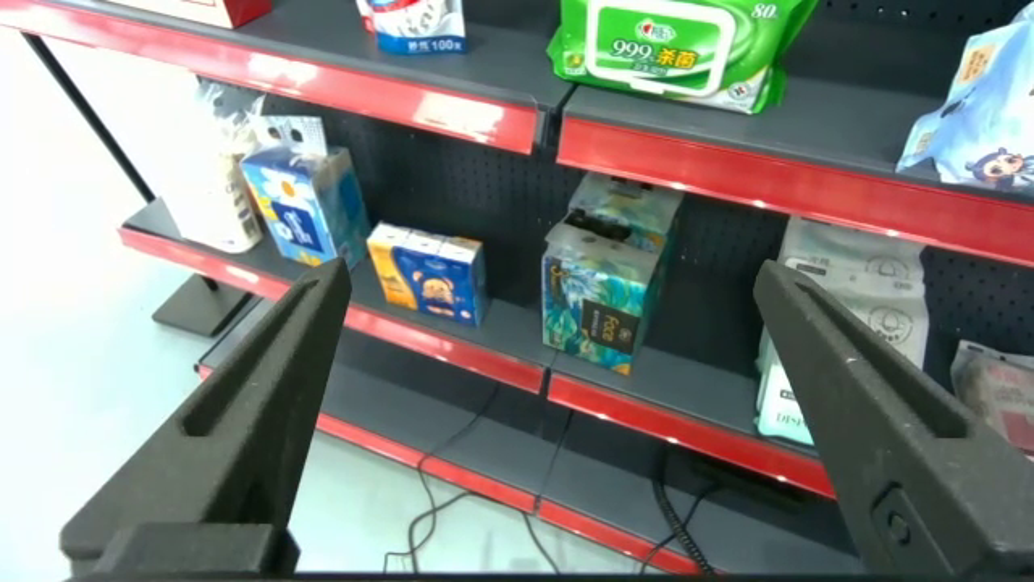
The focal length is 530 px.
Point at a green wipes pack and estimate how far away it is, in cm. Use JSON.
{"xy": [690, 50], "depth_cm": 41.6}
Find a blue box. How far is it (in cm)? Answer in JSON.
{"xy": [307, 193], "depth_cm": 73.2}
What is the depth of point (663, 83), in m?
0.445
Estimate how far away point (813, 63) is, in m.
0.506
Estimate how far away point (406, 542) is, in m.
1.077
